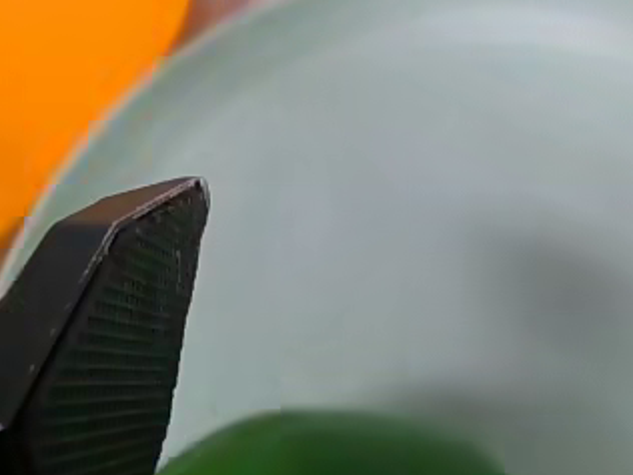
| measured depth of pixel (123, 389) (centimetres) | 7.9 |
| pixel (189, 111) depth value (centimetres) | 21.1 |
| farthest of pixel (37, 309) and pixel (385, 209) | pixel (385, 209) |
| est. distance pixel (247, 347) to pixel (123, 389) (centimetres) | 9.9 |
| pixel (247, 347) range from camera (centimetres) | 17.8 |
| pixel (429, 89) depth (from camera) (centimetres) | 20.2 |
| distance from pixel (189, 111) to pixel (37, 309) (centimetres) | 14.7 |
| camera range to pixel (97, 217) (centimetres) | 8.3 |
